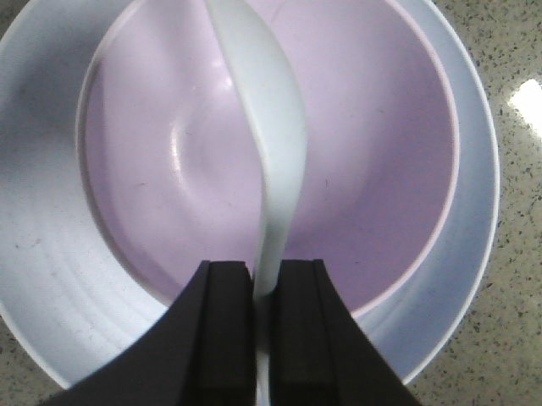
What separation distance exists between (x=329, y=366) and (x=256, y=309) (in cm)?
2.7

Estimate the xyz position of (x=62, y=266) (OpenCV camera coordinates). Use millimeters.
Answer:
(-86, 35, 184)

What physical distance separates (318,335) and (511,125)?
0.679 ft

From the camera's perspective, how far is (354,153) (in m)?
0.191

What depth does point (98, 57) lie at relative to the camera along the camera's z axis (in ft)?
0.462

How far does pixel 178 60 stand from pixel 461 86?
132 mm

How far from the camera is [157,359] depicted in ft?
0.224

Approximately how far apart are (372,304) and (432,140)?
66mm

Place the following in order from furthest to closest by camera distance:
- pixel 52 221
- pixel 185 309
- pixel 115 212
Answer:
1. pixel 52 221
2. pixel 115 212
3. pixel 185 309

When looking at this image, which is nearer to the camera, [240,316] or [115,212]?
[240,316]

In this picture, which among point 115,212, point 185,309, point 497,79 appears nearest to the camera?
point 185,309

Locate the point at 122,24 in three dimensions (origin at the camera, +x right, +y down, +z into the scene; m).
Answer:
(-0.047, -0.055, 0.143)

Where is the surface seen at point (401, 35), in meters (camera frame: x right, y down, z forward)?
(0.054, -0.058, 0.163)

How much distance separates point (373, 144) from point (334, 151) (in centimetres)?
2.0

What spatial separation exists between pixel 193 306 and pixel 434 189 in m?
0.107

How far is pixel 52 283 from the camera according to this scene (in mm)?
181

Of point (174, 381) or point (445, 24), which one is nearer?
point (174, 381)

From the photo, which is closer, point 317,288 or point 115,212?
point 317,288

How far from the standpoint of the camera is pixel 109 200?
152mm

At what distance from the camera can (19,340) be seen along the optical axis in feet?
0.535

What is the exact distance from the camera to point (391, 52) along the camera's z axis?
16.9 cm

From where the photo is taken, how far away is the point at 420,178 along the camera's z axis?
0.162 metres

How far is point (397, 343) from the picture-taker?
19.4 cm
